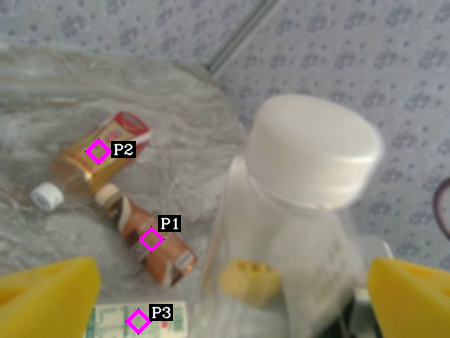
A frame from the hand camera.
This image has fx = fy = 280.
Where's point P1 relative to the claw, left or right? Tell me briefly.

Left, no doubt.

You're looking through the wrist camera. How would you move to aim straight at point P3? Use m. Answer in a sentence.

Move 0.10 meters left and 0.19 meters down.

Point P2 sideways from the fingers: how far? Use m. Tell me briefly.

Should be 0.17 meters left.

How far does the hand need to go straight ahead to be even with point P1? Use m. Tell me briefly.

0.22 meters or so.

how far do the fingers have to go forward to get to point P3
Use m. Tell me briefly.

0.12 meters ahead.

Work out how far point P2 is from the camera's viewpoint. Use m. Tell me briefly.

Somewhere near 0.36 meters.

